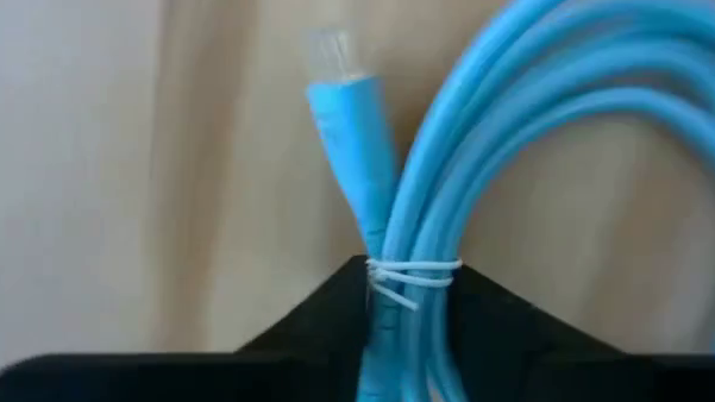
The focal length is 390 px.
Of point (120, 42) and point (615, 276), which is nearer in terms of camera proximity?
point (120, 42)

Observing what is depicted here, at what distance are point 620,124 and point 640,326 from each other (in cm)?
6.9

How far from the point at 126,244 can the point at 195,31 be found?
0.06 meters

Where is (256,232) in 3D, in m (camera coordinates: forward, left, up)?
(0.109, 0.028, -0.009)

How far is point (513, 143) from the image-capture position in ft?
0.30

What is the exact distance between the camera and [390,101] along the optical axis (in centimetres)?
10.1

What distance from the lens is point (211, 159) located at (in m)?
0.10

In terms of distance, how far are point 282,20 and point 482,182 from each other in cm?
6.3

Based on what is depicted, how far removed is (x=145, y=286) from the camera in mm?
112

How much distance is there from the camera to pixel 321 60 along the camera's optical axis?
0.318 ft

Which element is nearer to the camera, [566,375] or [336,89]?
[566,375]

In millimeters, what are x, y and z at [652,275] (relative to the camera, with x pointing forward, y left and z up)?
(118, -94, -24)

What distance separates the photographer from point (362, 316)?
89 millimetres

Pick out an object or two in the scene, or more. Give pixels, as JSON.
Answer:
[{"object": "white tie", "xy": [415, 271]}]

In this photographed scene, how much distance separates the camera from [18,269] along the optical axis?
0.11 m

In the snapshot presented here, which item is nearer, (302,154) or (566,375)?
(566,375)

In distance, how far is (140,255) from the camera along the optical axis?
0.11 metres

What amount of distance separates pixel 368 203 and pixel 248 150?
0.04 metres
